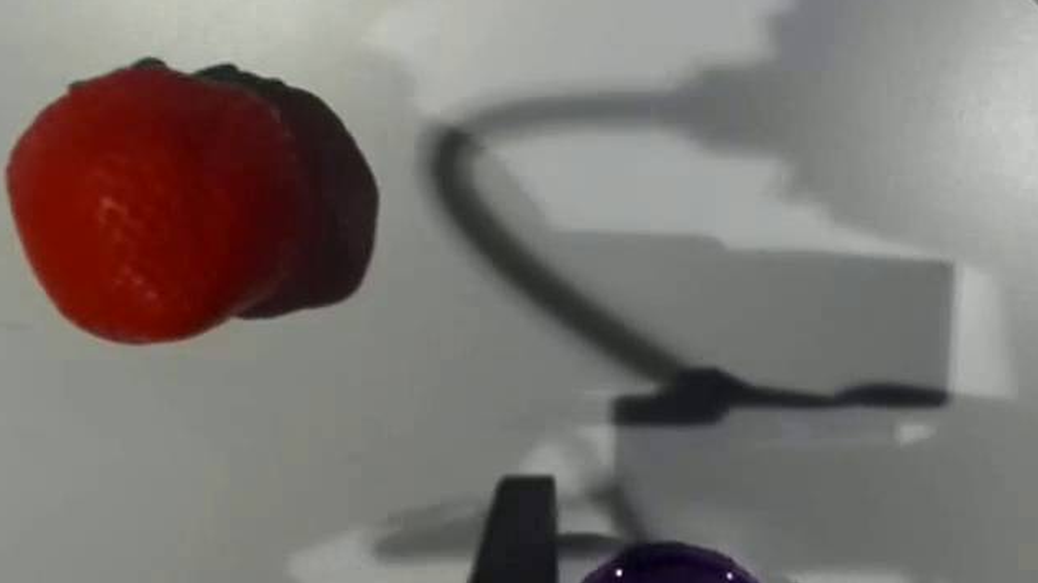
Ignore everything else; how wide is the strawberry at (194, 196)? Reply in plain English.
The physical width of the strawberry at (194, 196) comes out to 0.060 m.
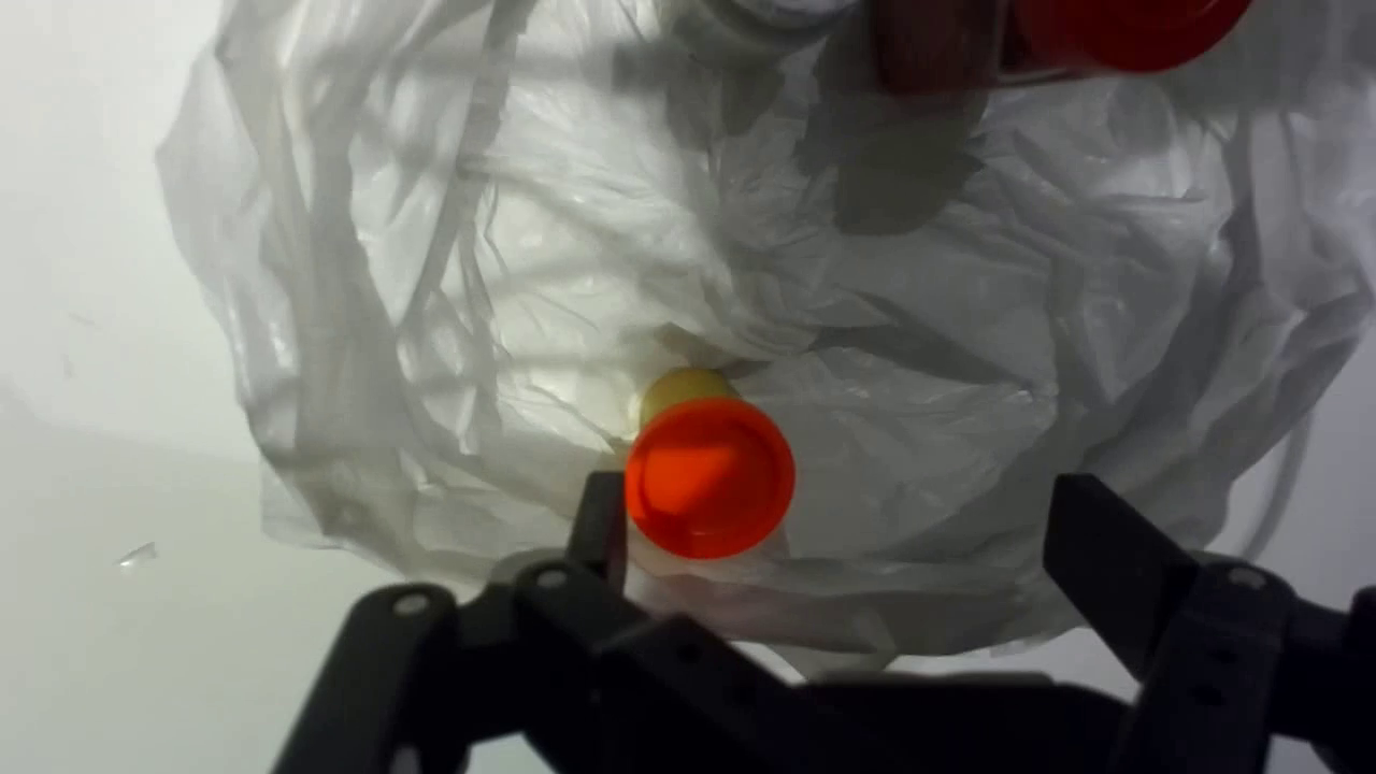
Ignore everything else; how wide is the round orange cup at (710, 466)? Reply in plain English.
The physical width of the round orange cup at (710, 466) comes out to 0.049 m.
